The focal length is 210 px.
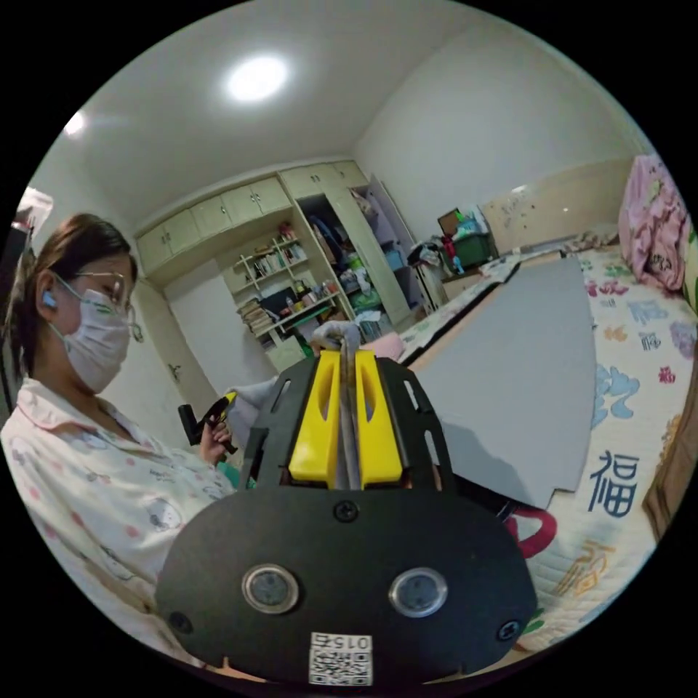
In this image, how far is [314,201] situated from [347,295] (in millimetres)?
1555

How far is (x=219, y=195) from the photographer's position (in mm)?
2033

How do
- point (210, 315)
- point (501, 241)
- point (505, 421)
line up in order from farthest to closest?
point (210, 315), point (501, 241), point (505, 421)

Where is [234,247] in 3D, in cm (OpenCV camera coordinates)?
(-179.7, -166.5, 265.9)

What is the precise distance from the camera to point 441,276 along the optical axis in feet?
7.76

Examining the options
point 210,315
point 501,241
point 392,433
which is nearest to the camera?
point 392,433

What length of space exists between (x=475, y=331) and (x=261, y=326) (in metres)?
2.40

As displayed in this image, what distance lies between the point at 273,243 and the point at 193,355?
6.965 feet

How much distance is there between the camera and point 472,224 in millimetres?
1767

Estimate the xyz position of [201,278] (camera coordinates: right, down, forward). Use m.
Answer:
(-2.266, -1.172, 2.544)

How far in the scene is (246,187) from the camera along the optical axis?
7.101 ft

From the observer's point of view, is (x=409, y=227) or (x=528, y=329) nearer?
(x=528, y=329)

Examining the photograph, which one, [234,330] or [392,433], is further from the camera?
[234,330]

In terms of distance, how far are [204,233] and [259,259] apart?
920 mm

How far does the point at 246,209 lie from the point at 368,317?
2268 mm

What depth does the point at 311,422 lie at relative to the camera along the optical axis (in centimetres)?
7.6

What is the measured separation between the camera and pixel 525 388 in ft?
0.99

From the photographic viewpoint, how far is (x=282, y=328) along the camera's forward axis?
100.92 inches

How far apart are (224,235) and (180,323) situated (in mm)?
1441

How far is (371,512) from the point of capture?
0.145 feet

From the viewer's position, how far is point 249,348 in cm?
292.2

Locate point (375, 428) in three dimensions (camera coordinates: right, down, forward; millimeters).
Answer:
(9, 28, 74)

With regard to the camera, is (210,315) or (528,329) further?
(210,315)
